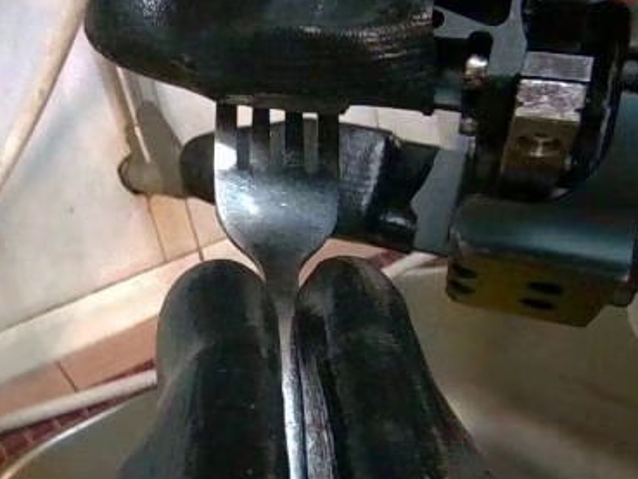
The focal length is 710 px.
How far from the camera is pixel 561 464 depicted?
1.667ft

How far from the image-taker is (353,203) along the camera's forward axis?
0.15m

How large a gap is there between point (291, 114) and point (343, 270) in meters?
0.04

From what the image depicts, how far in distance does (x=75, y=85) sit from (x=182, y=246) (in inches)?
5.63

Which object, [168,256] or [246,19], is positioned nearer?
[246,19]

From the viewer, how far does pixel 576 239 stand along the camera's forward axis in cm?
11.6

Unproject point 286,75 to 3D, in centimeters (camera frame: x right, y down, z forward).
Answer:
(-0.6, -2.9, 12.4)

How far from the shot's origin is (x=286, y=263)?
0.397 feet

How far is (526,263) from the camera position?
0.396ft

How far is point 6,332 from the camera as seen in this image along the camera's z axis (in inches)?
18.09

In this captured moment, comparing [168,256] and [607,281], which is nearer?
[607,281]

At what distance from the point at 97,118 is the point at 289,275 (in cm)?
40.2

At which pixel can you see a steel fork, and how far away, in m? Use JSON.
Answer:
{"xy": [275, 197], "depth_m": 0.127}

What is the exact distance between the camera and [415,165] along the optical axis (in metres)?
0.16

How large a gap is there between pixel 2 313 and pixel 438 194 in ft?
1.30

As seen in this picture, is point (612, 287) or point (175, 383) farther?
point (612, 287)

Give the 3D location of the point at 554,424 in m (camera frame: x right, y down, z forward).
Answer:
(0.170, 0.136, 0.523)

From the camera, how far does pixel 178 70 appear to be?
5.09 inches
